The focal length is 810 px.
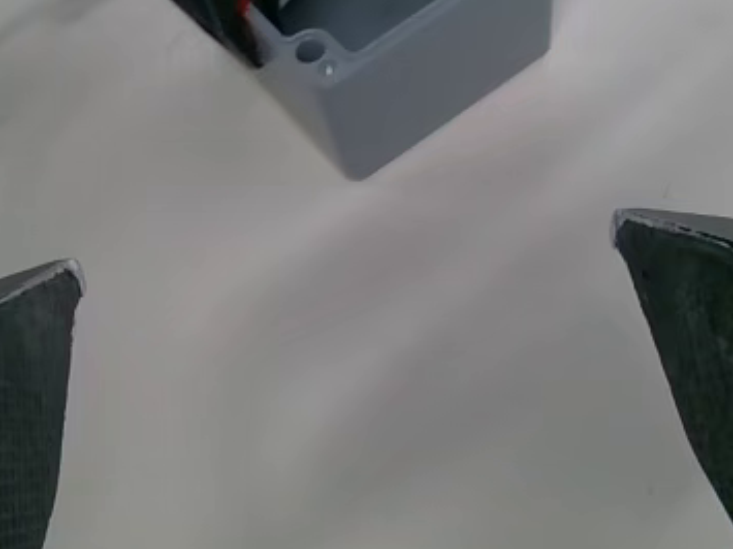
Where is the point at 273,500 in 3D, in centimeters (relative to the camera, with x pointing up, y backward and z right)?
(-4.7, -17.1, -2.0)

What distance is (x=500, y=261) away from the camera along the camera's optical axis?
19.0 cm

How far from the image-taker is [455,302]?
18.6 centimetres

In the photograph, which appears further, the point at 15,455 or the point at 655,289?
the point at 655,289

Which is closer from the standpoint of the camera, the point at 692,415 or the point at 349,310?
the point at 692,415

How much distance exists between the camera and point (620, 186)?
195 mm

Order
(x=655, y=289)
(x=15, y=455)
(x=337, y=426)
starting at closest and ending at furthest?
(x=15, y=455) < (x=655, y=289) < (x=337, y=426)

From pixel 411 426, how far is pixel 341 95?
0.073 m

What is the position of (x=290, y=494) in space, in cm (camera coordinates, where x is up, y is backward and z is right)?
(-4.5, -17.1, -1.6)

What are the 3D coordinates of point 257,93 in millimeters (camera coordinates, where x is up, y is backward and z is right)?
(51, -225, -31)

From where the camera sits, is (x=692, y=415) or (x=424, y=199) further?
(x=424, y=199)

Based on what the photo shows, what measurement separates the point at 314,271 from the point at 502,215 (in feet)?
0.153

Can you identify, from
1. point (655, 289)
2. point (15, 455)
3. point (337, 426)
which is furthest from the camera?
point (337, 426)

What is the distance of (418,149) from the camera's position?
0.685 ft

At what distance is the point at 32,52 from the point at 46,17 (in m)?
0.016

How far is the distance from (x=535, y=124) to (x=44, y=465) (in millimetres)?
155

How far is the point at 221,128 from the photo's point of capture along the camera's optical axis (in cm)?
22.2

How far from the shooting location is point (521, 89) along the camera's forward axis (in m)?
0.213

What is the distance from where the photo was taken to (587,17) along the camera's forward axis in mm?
220

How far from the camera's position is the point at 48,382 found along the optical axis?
0.090 m

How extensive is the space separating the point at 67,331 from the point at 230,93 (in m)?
0.142

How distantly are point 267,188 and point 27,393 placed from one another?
133 mm

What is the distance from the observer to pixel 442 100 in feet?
0.666
